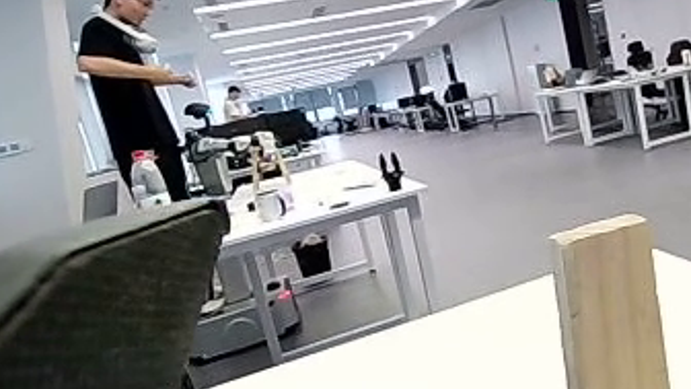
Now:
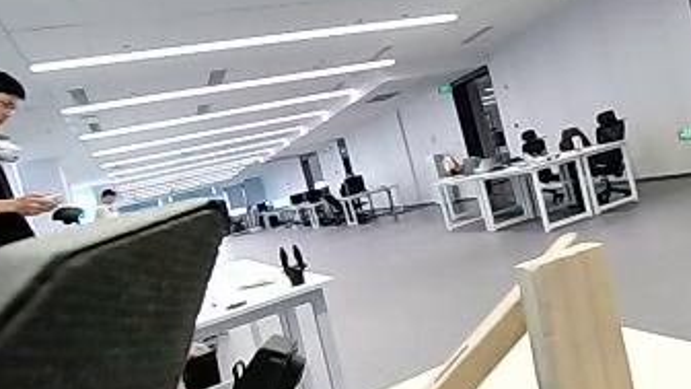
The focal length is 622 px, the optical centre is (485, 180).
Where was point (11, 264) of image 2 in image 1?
on the gripper
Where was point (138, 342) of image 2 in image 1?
on the gripper
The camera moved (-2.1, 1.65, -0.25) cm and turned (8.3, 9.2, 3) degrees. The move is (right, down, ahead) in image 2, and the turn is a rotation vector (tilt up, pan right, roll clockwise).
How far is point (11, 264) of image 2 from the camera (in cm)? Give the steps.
Match in image 1: it moves with the camera, so can't triangulate
Depth: about 6.1 cm
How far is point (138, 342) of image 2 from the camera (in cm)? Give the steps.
Match in image 1: it moves with the camera, so can't triangulate
Depth: about 7.3 cm
